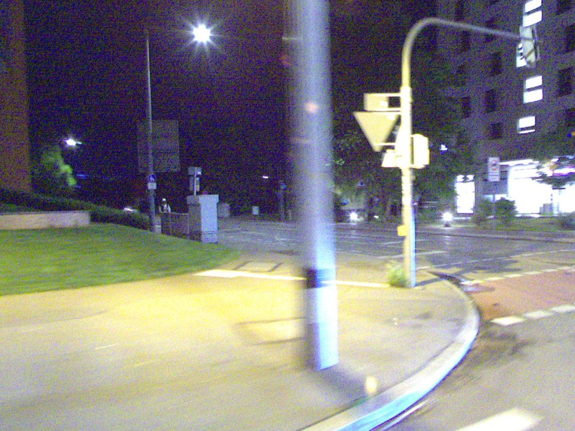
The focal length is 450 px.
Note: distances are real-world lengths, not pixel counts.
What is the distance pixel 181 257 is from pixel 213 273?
1.66m

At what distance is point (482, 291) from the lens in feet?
27.0

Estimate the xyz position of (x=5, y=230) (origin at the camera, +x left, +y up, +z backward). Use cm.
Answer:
(647, -33, -1090)

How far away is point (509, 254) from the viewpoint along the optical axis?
13752mm

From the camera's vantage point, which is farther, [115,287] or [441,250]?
[441,250]

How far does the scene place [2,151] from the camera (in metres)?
35.9

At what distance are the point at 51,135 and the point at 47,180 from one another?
4447 millimetres

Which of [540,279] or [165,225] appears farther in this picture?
[165,225]

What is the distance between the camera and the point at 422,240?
1879cm

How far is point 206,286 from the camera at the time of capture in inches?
310

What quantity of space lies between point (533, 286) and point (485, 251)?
6.05m

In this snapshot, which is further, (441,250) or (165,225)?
(165,225)

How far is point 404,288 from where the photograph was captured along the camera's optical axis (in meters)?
8.28

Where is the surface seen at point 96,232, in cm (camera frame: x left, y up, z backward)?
(477, -42, -1171)

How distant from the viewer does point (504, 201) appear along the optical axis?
2521 centimetres

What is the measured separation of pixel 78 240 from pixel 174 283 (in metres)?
3.80

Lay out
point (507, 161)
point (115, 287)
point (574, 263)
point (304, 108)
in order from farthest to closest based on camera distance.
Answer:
point (507, 161), point (574, 263), point (115, 287), point (304, 108)

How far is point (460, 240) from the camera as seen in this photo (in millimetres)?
18562

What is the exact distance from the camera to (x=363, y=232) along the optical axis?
24199mm

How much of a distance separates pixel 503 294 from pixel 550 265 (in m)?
4.32

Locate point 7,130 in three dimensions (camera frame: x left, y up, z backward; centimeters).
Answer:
(2125, 622, -3604)

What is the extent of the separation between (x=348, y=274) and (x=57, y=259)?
586cm

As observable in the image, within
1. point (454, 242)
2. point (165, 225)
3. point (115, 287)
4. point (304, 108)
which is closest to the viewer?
point (304, 108)
